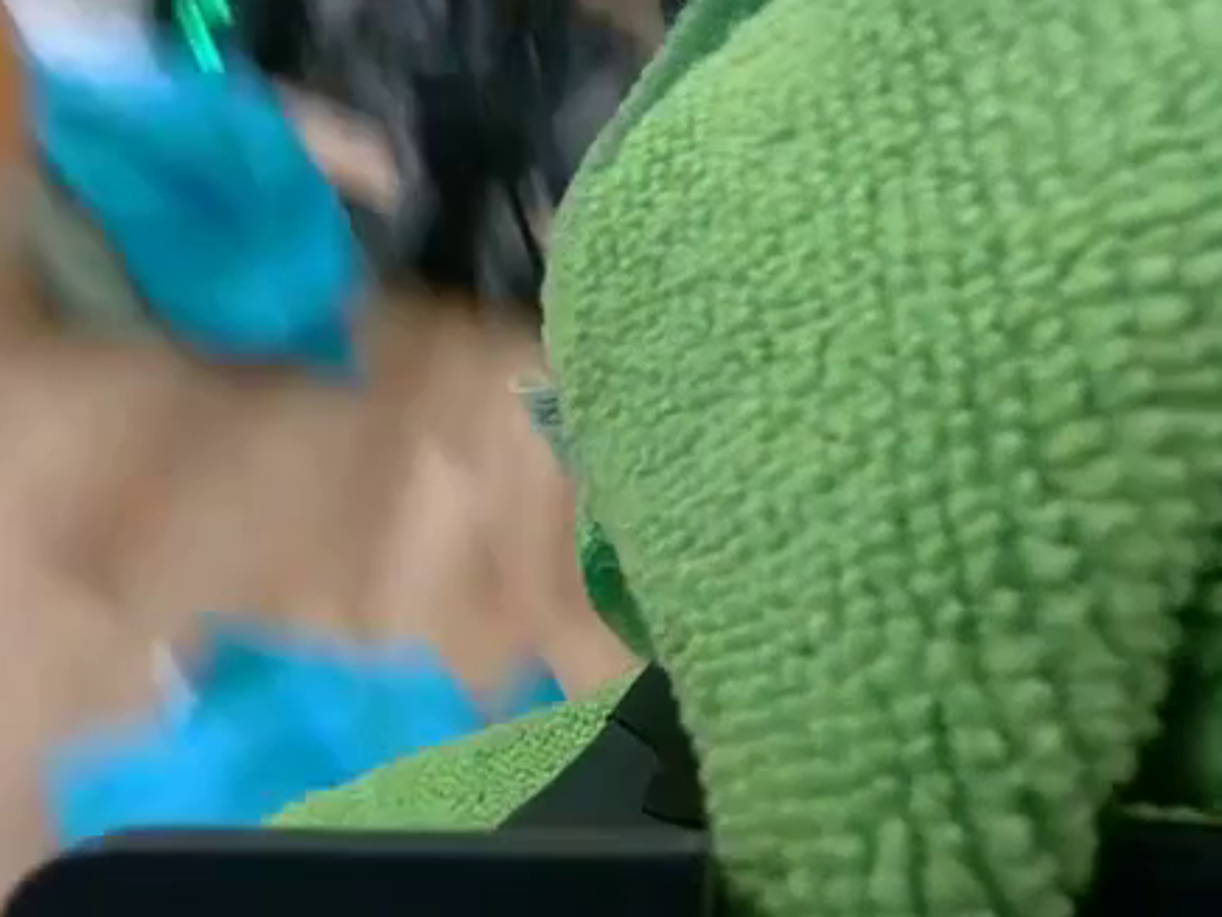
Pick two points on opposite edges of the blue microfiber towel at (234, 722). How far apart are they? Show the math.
True size ≈ 18.5 cm
Edge pixels: (55, 799), (419, 644)
Apparent size = √((419 - 55)² + (799 - 644)²) = 396 px
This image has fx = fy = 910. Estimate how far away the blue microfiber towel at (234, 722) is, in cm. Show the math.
Depth = focal length · true size / apparent size = 910 · 18.5 / 396 = 42.5 cm
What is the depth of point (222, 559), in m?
0.501
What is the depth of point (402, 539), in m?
0.565
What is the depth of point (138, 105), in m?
0.578
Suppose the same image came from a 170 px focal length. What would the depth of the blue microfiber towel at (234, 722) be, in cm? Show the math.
Depth = focal length · true size / apparent size = 170 · 18.5 / 396 = 7.9 cm
